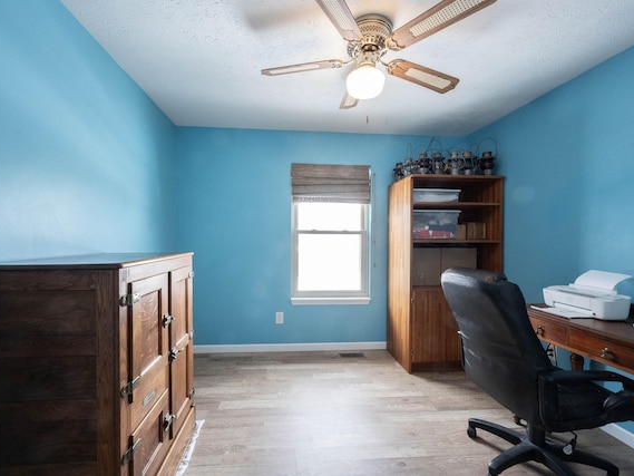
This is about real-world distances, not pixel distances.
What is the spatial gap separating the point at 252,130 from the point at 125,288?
244 centimetres

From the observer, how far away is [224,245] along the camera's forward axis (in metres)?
3.02

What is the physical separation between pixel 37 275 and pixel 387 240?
288 cm

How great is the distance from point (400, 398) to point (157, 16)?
2950 millimetres

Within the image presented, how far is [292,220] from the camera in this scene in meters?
3.12

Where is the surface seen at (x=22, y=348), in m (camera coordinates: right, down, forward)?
(-0.98, 0.37, 0.88)

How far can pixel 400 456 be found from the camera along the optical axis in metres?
1.64

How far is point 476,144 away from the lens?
10.6ft

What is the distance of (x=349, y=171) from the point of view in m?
3.13

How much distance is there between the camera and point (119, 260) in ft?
3.64

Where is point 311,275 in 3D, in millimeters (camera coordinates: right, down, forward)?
(-74, 431, 3203)

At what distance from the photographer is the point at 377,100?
2.44 metres

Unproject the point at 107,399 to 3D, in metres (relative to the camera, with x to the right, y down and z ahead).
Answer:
(-0.73, 0.56, 0.94)

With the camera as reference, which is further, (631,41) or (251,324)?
(251,324)

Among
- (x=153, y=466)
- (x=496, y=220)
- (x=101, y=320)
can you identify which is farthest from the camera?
(x=496, y=220)

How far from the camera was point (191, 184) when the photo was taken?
2.96m

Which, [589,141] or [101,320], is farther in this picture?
[589,141]

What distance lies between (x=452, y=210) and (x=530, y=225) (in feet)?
2.16

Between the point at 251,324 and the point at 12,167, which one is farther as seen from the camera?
the point at 251,324

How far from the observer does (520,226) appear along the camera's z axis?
261cm

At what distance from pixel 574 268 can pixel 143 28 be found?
322cm

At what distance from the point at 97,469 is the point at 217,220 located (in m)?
2.32

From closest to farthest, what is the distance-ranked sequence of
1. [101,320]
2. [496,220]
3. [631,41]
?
[101,320] < [631,41] < [496,220]
